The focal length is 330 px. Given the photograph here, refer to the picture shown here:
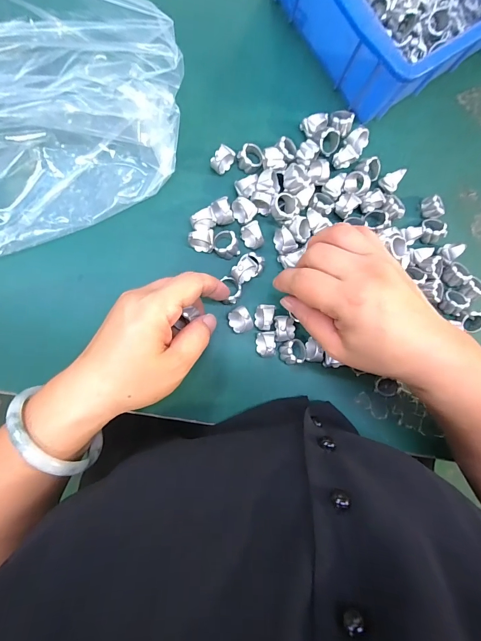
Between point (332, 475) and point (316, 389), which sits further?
point (316, 389)

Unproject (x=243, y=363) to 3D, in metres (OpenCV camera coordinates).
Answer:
(0.002, 0.037, 0.283)

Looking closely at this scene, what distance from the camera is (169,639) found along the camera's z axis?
0.424ft

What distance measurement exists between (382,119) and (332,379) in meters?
0.25

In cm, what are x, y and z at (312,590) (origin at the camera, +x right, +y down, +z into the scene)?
(3.1, 11.6, 14.1)

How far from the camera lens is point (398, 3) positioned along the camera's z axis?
294 millimetres

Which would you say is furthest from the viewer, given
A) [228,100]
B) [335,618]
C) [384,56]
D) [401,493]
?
[228,100]

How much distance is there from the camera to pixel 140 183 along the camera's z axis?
0.897 feet

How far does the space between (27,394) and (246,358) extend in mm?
162

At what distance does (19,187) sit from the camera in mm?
263

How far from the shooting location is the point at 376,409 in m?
0.30

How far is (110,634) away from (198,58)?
40.2 cm

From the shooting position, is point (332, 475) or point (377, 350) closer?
point (332, 475)

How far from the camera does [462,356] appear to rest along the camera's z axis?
0.701ft

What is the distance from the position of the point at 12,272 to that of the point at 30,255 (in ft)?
0.07

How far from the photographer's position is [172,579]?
0.15 metres

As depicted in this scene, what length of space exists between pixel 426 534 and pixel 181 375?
0.524ft

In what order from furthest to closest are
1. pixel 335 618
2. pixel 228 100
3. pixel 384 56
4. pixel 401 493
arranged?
pixel 228 100 → pixel 384 56 → pixel 401 493 → pixel 335 618

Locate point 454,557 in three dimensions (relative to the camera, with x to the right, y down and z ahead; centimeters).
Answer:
(10.3, 11.4, 15.8)

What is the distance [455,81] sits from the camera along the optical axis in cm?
32.4

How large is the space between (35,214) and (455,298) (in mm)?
377

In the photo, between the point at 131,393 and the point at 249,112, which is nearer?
the point at 131,393

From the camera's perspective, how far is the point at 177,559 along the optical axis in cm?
15.2
